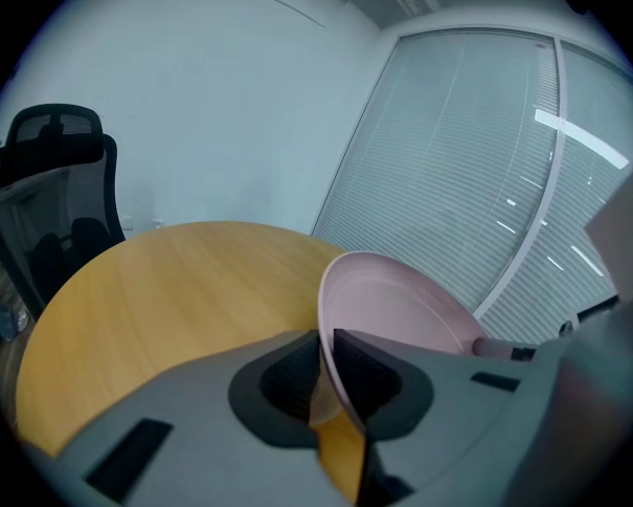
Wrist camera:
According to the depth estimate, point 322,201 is 116 centimeters from the camera.
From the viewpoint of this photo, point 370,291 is 17 centimeters away.
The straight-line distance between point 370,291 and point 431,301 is 10 centimeters.
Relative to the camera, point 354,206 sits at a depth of 94 centimeters.
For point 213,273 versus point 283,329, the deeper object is point 213,273.
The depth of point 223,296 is 26 centimeters.
